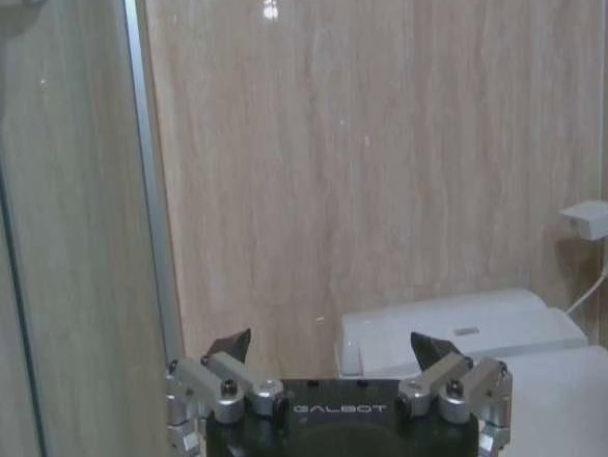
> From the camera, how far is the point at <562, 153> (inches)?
The depth is 31.0 inches.
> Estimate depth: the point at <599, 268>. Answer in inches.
Roughly 31.0 inches.
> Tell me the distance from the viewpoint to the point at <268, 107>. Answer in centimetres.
Somewhere near 77.8 centimetres.
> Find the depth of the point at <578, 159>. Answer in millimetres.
788 millimetres from the camera.
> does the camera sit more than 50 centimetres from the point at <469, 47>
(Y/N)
Y
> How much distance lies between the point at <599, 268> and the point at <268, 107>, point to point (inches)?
It comes to 33.6 inches.
